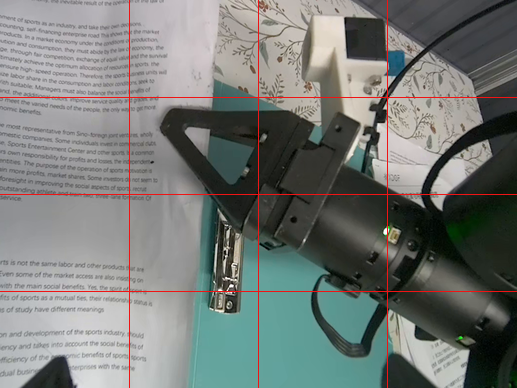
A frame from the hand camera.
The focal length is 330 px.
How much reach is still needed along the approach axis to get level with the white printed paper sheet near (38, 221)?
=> approx. 12.4 cm
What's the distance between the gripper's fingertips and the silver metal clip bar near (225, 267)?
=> approx. 18.2 cm
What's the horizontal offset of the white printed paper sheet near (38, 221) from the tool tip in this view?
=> left by 12.0 cm
